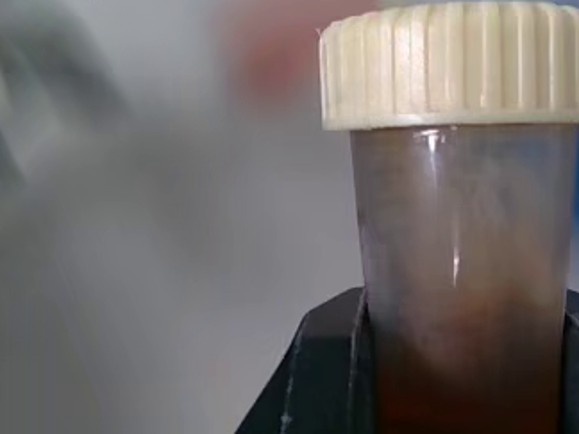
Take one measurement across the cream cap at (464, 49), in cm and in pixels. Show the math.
Physical span ≈ 1.2 cm
Edges: (464, 2), (466, 123)
Span in pixels = √((466 - 464)² + (123 - 2)²) = 121 px
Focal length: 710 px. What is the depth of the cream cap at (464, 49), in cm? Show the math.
Depth = focal length × physical span / span in pixels = 710 × 1.2 / 121 = 7.0 cm
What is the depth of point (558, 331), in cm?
8.0
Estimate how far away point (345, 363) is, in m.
0.08
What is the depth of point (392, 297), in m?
0.08
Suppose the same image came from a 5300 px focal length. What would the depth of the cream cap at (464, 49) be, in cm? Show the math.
Depth = focal length × physical span / span in pixels = 5300 × 1.2 / 121 = 52.6 cm
